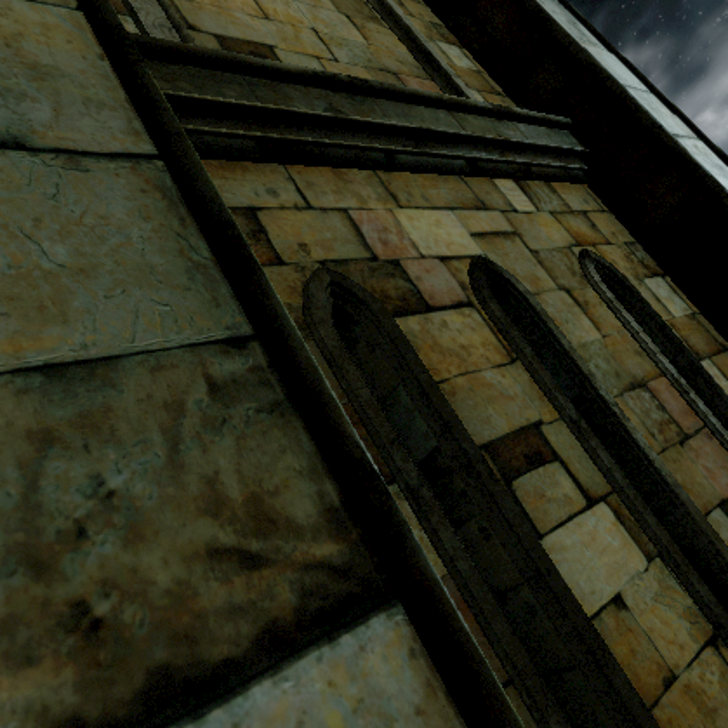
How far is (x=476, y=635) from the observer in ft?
5.01

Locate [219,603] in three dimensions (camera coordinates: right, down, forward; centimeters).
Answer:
(-21, 35, 77)

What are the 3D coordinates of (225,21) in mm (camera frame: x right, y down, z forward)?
(-746, -1817, 3109)

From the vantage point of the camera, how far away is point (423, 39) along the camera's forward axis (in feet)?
14.0

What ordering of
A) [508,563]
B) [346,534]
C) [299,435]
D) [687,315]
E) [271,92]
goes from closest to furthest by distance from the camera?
[346,534] < [299,435] < [508,563] < [271,92] < [687,315]

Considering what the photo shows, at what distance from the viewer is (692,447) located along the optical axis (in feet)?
8.69

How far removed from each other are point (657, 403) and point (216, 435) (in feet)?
8.13

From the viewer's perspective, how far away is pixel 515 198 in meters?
3.44

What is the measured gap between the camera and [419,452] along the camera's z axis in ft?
6.59

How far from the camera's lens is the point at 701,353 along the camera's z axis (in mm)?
3318

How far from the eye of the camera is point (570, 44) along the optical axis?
403cm

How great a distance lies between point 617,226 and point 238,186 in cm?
279

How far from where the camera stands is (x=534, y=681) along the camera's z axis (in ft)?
4.85

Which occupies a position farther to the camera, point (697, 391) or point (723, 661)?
point (697, 391)

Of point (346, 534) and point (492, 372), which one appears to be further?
point (492, 372)

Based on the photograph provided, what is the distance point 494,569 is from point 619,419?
1033 mm

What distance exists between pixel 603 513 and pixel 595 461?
9.1 inches

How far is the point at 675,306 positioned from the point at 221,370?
11.1 feet

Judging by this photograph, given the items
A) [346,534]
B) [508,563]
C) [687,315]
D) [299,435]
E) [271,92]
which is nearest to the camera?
[346,534]

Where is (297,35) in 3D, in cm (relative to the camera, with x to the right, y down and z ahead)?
(-39, -192, 343)

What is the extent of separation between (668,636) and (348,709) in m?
1.58

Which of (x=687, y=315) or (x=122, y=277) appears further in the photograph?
(x=687, y=315)

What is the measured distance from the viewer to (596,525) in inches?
79.6
